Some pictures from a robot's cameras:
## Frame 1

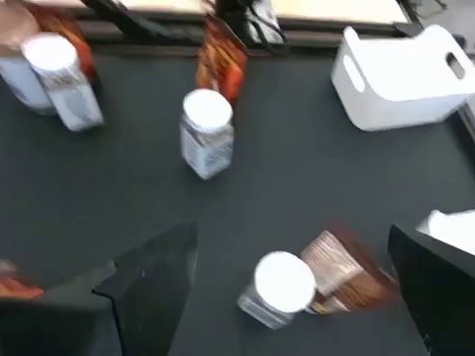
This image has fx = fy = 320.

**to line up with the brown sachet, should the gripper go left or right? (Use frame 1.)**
Right

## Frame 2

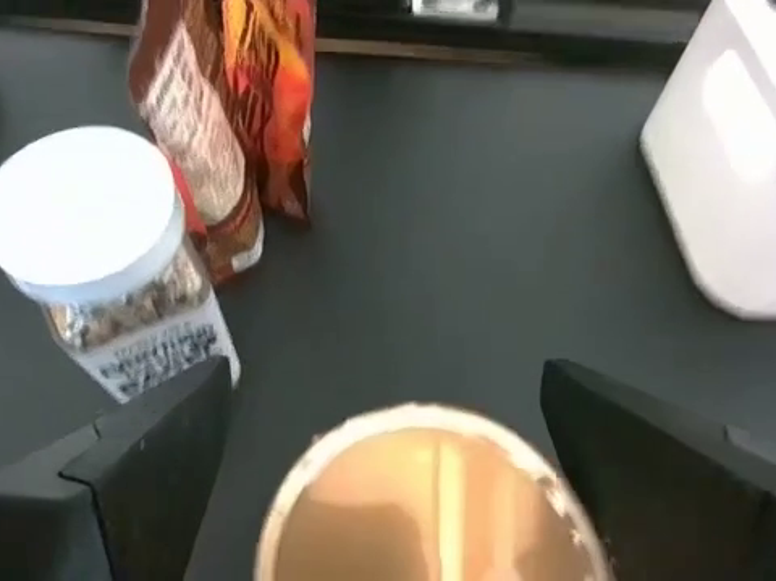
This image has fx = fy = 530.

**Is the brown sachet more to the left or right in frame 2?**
Left

